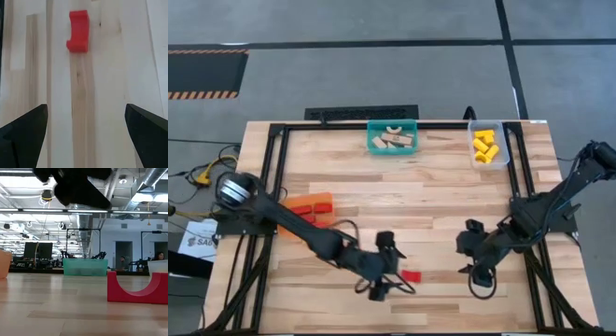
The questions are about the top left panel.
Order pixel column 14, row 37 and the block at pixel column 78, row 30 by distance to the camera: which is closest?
the block at pixel column 78, row 30
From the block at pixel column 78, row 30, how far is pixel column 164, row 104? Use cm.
17.4 cm
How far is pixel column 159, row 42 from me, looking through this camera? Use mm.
238 mm
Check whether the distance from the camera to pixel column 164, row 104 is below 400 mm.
yes
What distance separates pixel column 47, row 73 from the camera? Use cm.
26.5 cm
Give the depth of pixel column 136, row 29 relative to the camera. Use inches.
9.8 in
